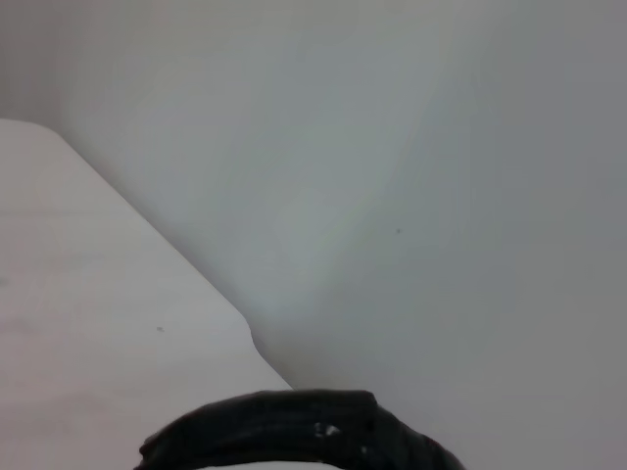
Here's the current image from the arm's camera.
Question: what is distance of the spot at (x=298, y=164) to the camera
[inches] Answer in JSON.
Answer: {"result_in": 20.4}

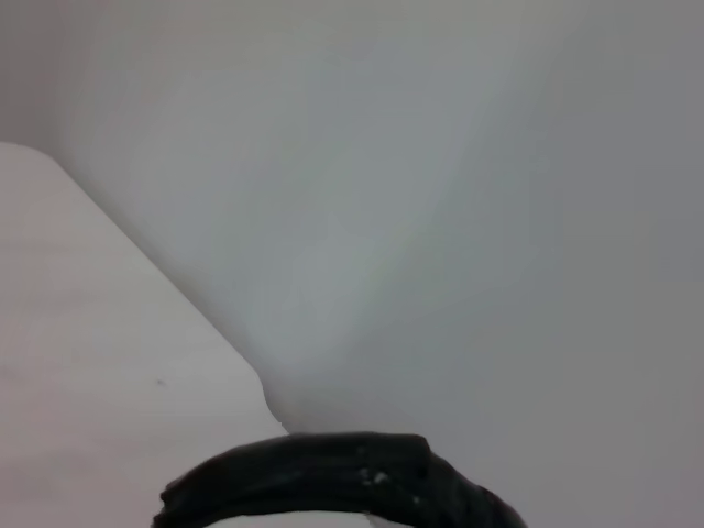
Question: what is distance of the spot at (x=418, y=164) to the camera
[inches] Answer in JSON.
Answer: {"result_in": 18.6}

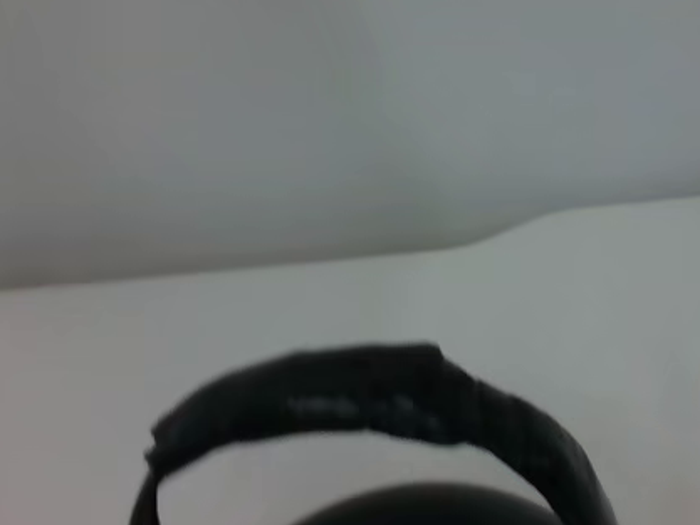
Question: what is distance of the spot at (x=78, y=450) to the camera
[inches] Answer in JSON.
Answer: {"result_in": 18.0}

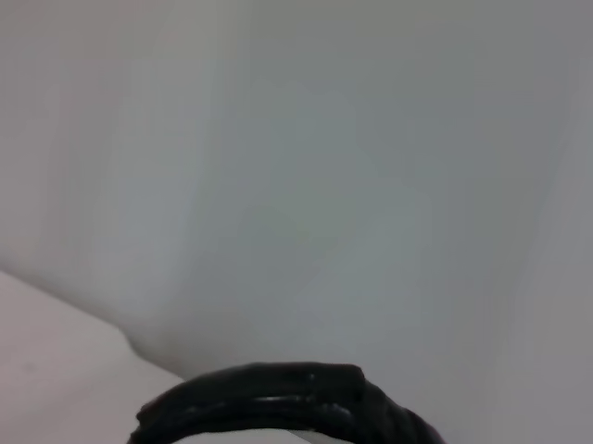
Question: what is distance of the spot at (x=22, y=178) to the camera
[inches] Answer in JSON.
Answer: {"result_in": 22.5}

